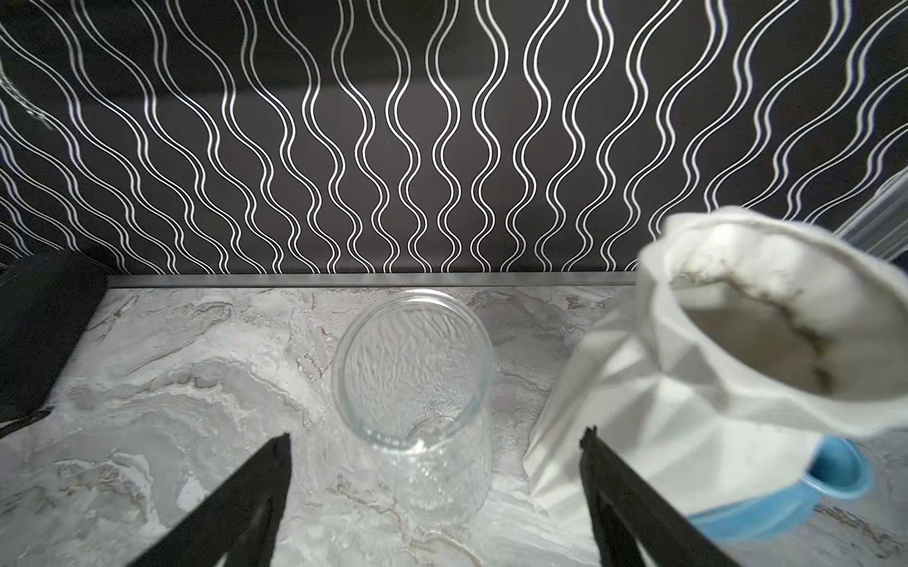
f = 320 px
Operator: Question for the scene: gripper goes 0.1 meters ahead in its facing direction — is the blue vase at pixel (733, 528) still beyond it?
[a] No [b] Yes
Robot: a
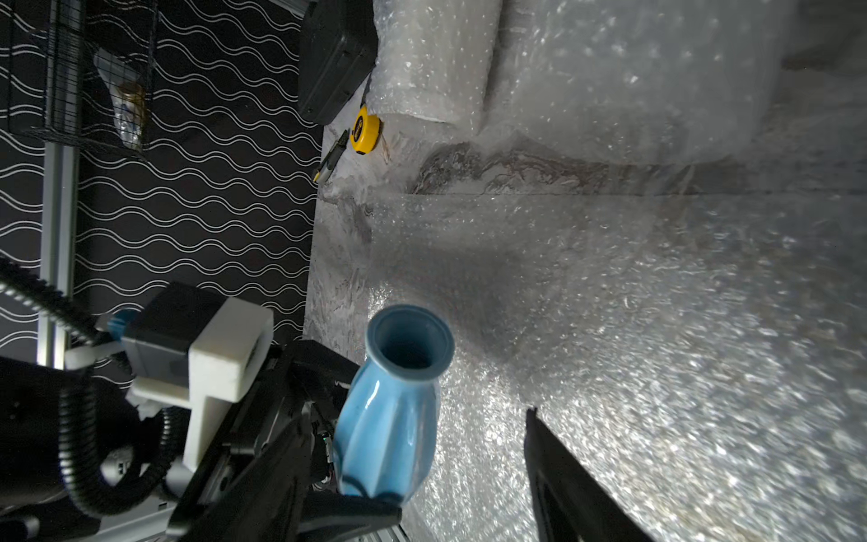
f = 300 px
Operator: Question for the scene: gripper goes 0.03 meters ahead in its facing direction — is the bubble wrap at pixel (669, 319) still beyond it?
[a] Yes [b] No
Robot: a
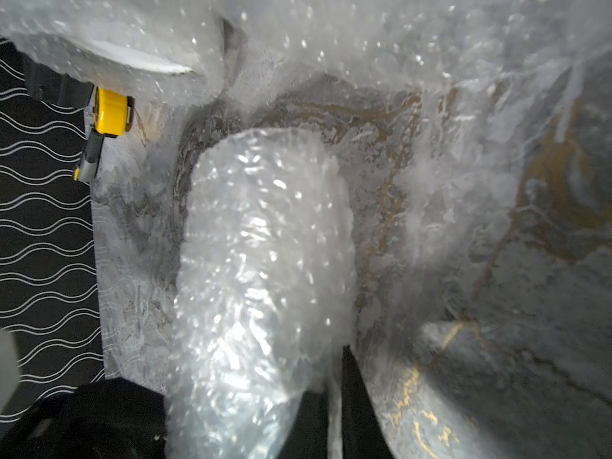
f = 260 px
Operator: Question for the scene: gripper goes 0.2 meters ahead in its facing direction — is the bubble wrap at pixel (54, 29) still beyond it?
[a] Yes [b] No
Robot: b
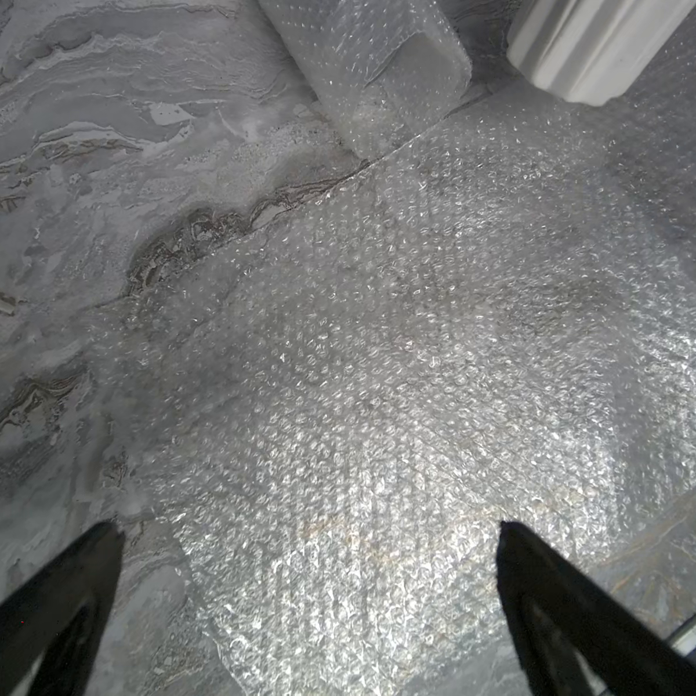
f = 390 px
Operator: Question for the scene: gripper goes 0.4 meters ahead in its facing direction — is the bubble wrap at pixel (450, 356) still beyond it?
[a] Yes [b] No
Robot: b
